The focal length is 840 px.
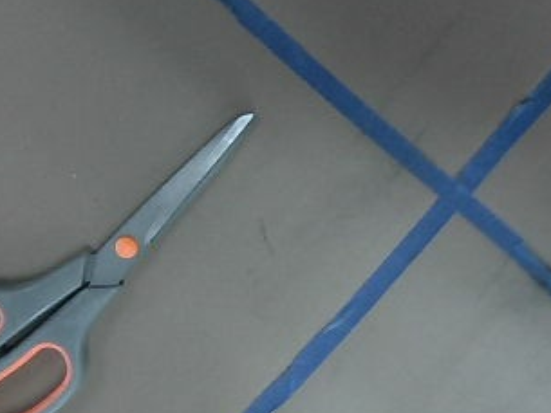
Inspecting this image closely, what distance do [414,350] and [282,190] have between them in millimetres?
94

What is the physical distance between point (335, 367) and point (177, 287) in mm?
79

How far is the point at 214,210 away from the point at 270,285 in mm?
42

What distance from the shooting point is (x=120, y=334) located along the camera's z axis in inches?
15.03

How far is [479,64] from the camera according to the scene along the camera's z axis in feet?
1.140

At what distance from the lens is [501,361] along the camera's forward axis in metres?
0.365

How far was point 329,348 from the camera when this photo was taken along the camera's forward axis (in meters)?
0.371

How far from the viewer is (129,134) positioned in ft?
1.216

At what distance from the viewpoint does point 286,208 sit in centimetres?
36.8

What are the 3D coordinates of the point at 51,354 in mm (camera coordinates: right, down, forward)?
(-98, 66, 380)

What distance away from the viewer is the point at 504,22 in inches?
13.53

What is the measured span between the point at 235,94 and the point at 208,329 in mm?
105

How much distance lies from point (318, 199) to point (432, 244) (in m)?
0.054

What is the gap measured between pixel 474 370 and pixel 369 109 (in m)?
0.126

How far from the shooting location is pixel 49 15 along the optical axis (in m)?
0.368

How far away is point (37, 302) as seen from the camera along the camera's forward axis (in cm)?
37.6

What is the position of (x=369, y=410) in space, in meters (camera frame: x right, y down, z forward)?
(0.043, 0.094, 0.378)

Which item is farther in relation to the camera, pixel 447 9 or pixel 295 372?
pixel 295 372

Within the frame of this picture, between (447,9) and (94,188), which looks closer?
(447,9)

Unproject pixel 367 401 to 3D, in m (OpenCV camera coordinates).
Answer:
(0.042, 0.089, 0.377)
